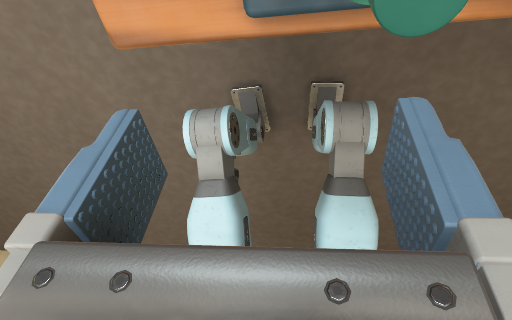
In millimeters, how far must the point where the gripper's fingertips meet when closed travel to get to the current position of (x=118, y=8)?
301

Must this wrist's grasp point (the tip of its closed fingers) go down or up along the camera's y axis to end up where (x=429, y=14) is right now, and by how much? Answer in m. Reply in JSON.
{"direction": "up", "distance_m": 0.043}

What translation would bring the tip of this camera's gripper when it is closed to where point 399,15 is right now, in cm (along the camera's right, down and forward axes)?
(4.6, -4.3, -1.9)

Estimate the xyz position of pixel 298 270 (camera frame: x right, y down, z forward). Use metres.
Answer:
(0.008, 0.022, 0.063)

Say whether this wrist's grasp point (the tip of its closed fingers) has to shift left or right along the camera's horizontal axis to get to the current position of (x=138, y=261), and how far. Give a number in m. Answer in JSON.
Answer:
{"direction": "left", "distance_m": 0.029}

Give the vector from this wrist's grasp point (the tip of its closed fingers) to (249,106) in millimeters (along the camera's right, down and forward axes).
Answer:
(-30, -206, 1154)

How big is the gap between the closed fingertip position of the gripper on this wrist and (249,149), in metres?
0.867

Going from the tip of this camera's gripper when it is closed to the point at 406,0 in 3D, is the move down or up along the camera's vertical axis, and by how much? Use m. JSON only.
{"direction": "up", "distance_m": 0.046}

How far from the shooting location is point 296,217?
1.861 m

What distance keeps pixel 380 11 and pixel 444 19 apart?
0.022 m

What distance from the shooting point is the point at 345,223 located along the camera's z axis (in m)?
0.717

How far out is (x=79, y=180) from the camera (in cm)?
9.8

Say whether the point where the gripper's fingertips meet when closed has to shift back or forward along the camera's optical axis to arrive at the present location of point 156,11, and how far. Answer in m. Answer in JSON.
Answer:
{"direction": "forward", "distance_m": 0.210}

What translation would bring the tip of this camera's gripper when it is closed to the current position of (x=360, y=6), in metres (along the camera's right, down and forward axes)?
(0.094, -0.136, 0.170)

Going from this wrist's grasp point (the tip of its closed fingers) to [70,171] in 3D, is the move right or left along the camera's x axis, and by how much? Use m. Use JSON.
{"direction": "left", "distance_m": 0.062}

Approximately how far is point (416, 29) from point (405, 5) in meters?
0.010

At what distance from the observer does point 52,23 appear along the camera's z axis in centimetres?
115.6

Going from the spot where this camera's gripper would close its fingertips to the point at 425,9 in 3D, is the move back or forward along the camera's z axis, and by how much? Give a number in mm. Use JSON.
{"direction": "back", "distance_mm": 21}

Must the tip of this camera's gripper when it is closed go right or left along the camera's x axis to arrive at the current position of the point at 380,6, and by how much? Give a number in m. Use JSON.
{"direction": "right", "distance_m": 0.039}
